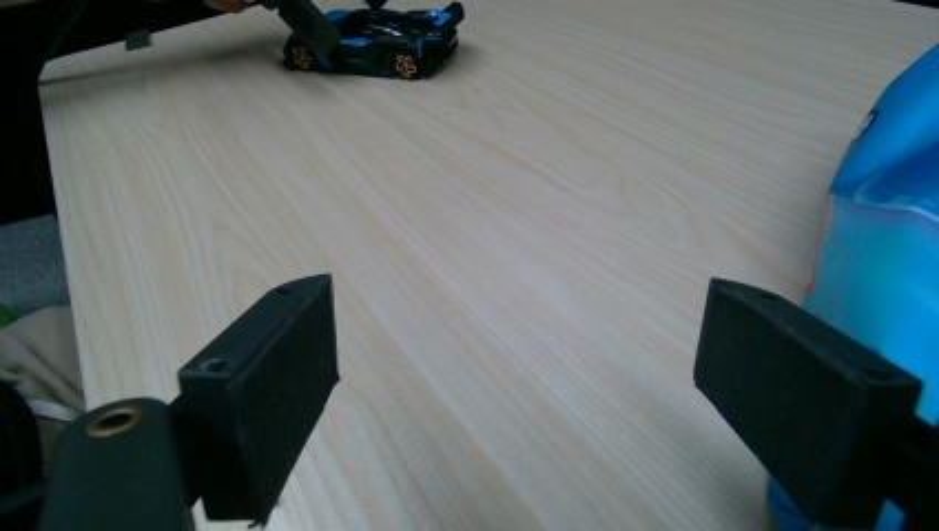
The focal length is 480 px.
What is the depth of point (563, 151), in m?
0.270
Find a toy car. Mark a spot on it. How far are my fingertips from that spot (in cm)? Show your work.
Where the fingertips would meet: at (506, 302), depth ≈ 11.2 cm
Toy car: at (395, 43), depth ≈ 33.5 cm
Ahead = object depth - fingertip depth = 33.5 - 11.2 = 22.3 cm
Right of the fingertips ≈ -6.0 cm
Down from the fingertips ≈ -16.5 cm
Distance = √(ahead² + right² + down²) = √(22.3² + (-6.0)² + (-16.5)²) = 28.4 cm
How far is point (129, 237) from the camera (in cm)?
24.6
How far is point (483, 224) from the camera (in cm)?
23.2
